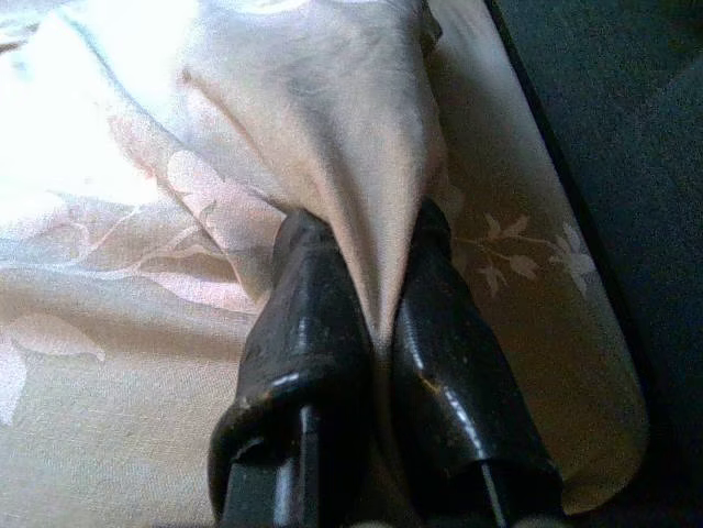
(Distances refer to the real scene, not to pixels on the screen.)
As the crow flies, point [193, 218] to point [282, 123] is 3.2 centimetres.
In camera coordinates, point [200, 218] has a depth of 10.2 centimetres.
Point [282, 123] appears at a camera distance of 9.0 centimetres.
Looking through the camera, point [164, 234] is about 10.3 centimetres away.
The camera is separated from point [291, 208] by 8.5 centimetres.
